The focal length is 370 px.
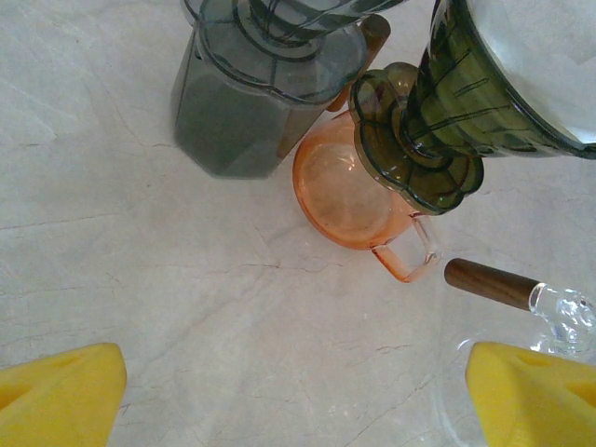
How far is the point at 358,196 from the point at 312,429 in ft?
0.561

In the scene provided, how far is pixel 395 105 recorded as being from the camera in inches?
8.20

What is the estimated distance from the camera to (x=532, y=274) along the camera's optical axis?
360mm

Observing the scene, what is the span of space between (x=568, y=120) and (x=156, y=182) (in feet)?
0.700

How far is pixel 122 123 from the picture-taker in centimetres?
23.6

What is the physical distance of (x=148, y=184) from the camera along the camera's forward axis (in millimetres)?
232

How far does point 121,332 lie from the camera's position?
0.203 metres

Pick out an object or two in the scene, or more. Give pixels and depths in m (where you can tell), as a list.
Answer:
- orange glass cup (340,196)
- dark grey jar (228,121): 0.195 m

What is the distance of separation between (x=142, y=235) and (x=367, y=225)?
166mm

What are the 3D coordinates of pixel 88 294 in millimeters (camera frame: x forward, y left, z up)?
(201, 114, -39)

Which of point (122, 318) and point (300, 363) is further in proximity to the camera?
point (300, 363)

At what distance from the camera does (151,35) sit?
0.863 ft

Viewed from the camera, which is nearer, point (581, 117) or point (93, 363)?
point (93, 363)

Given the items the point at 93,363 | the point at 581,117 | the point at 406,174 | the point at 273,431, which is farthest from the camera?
the point at 273,431

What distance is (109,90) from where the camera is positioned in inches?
9.41

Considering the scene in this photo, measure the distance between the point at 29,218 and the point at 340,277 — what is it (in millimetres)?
198

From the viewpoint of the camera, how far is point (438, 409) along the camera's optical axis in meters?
0.272

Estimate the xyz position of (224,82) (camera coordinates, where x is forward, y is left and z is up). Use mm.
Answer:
(169, 31, 66)
